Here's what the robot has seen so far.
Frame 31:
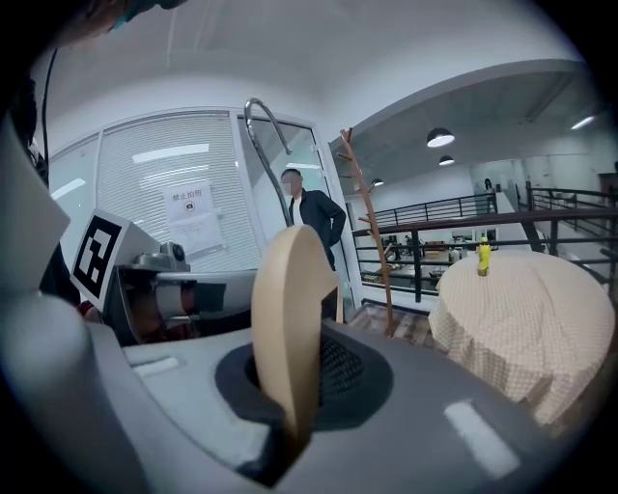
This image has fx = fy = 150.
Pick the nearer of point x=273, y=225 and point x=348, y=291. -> Point x=273, y=225.
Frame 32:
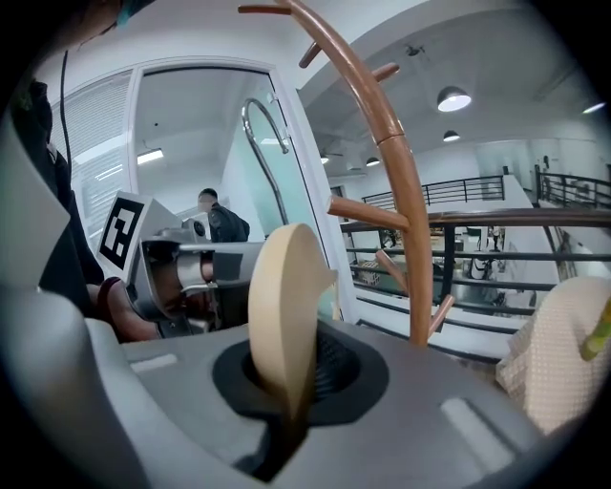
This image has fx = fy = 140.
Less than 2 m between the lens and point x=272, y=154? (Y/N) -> Y.
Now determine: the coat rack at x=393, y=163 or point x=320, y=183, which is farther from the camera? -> Point x=320, y=183.
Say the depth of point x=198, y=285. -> 0.10 m.
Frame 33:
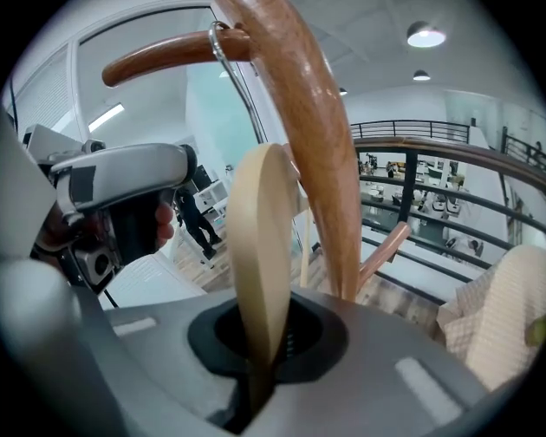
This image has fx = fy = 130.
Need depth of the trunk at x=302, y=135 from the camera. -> 0.05 m.
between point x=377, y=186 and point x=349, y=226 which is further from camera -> Point x=377, y=186.
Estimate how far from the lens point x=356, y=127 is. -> 4.59 m.
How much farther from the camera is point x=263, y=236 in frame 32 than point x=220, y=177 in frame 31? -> 0.96 m.
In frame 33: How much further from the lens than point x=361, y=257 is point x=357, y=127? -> 3.59 m.
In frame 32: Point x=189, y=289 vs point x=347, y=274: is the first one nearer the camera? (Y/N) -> Y.
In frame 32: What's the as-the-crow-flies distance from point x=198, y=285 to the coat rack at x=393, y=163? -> 0.21 m.
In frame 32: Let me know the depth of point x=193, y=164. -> 2.61 m.
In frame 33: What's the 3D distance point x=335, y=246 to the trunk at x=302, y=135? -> 0.07 m.
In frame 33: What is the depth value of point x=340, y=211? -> 0.07 m.
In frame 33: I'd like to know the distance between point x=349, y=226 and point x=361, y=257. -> 1.24 m.
